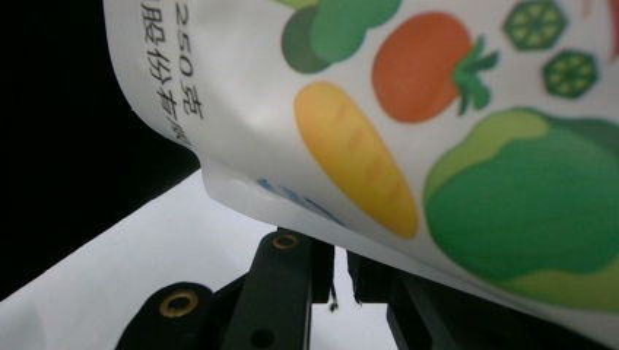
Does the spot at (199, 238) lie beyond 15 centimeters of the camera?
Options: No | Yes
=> Yes
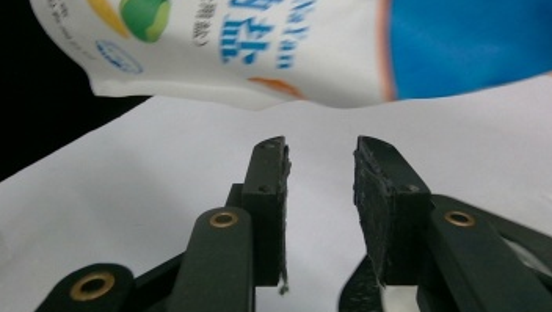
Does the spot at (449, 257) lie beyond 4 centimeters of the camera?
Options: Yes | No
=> Yes
